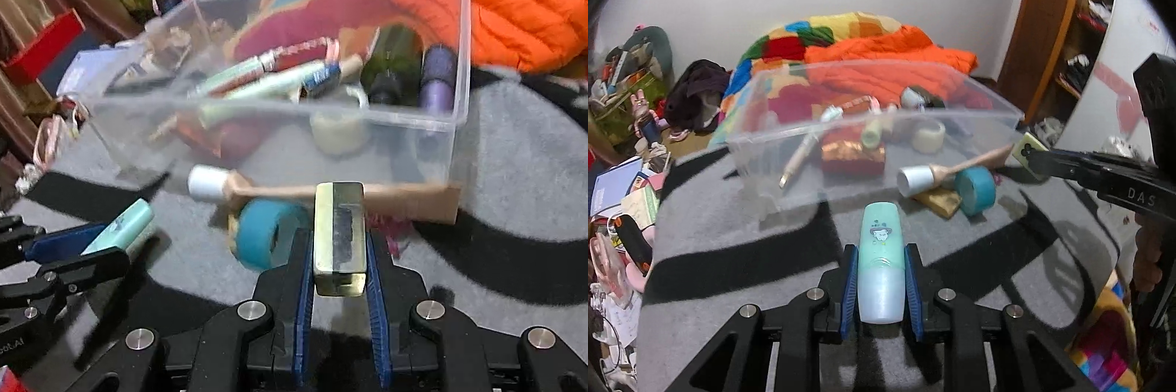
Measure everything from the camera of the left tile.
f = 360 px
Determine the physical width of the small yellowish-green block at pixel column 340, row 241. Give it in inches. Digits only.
0.6
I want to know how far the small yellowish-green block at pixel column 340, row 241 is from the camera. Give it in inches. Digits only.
4.4
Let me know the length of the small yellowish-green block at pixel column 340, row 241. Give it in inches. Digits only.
1.5
